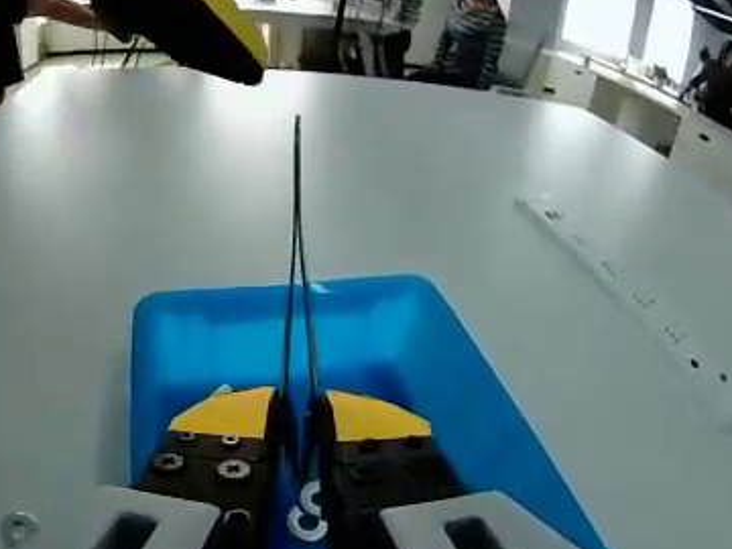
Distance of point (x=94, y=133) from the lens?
14.0 inches.

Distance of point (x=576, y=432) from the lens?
7.7 inches.

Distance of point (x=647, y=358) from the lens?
9.7 inches.

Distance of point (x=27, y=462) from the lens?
4.7 inches.

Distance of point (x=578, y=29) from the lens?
151.3 inches.

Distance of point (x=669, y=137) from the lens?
104.4 inches.

